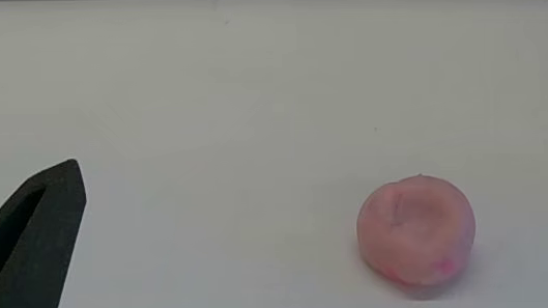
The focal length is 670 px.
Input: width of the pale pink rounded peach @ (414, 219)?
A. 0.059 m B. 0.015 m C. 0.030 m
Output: A
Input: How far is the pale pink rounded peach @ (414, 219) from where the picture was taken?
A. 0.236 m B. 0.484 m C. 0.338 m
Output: C
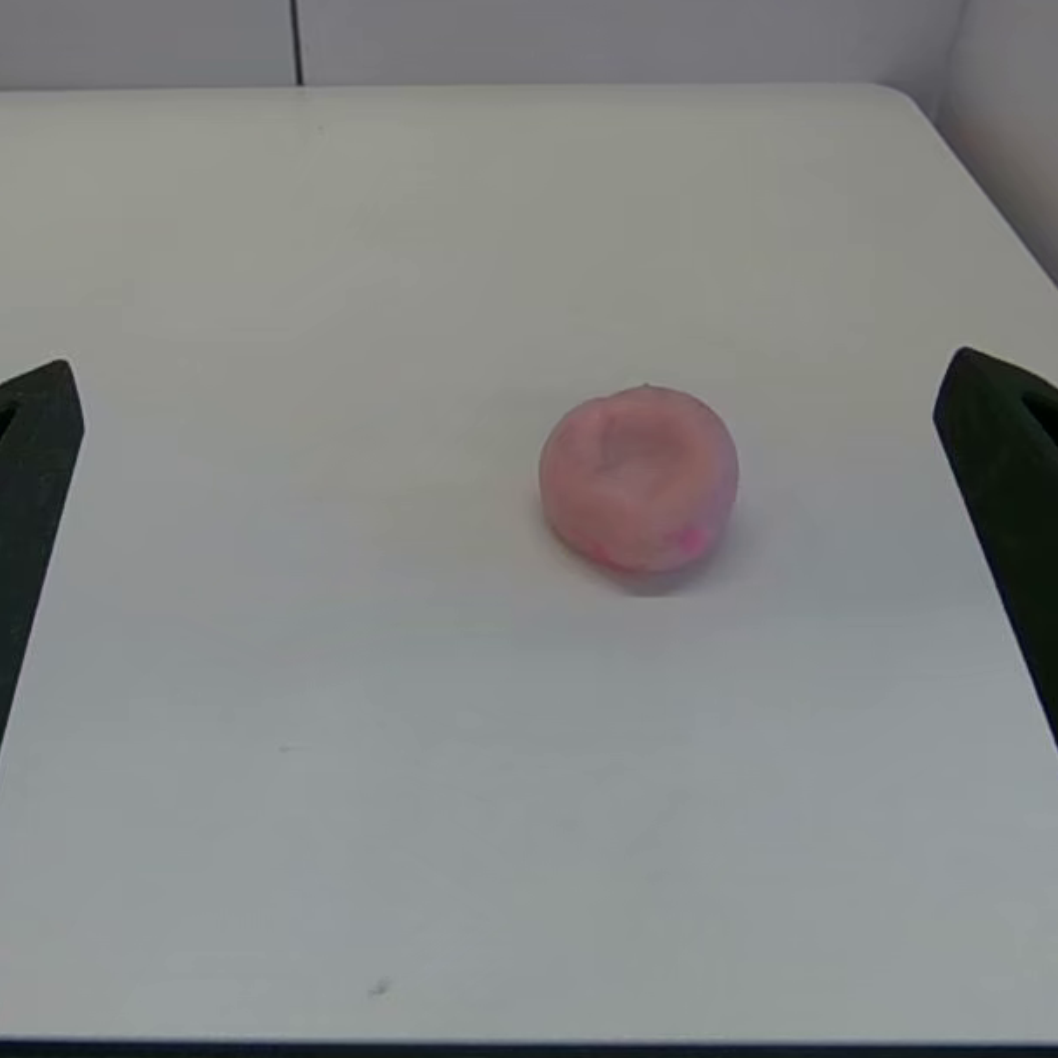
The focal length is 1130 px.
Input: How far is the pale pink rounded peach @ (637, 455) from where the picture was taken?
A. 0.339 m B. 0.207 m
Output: A
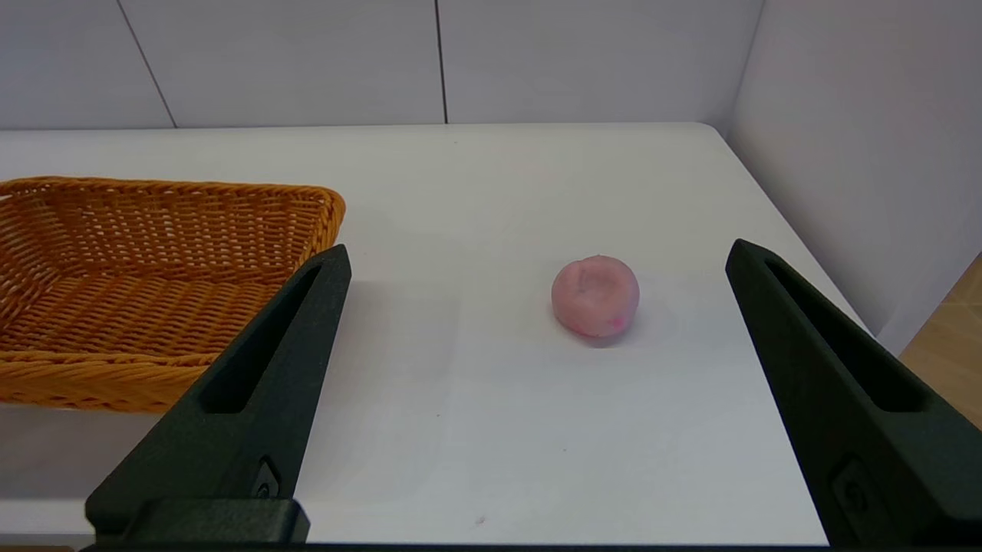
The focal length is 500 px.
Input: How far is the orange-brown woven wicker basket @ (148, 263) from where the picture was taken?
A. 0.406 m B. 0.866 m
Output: A
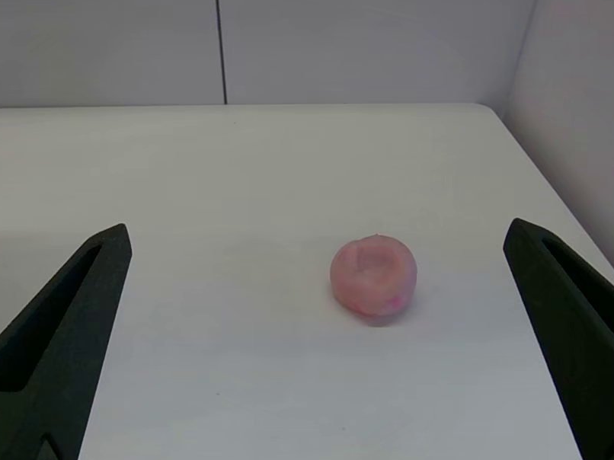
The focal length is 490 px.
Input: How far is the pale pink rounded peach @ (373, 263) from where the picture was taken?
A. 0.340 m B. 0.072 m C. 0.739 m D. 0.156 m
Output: A
